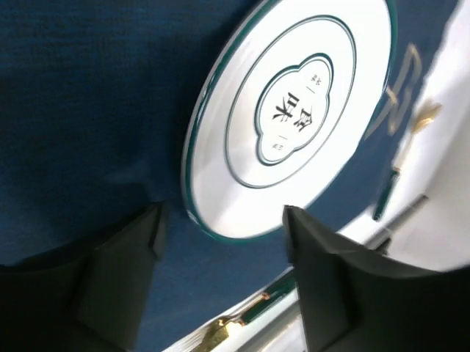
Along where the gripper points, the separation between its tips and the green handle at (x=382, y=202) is 168 millimeters.
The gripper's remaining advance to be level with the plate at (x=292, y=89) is 74 millimeters.
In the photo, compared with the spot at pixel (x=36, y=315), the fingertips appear higher.
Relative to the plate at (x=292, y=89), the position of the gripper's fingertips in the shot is lower.
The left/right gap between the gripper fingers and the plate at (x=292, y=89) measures 41 millimeters to the right.
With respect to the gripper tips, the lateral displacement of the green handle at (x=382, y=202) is 228 millimeters to the right.
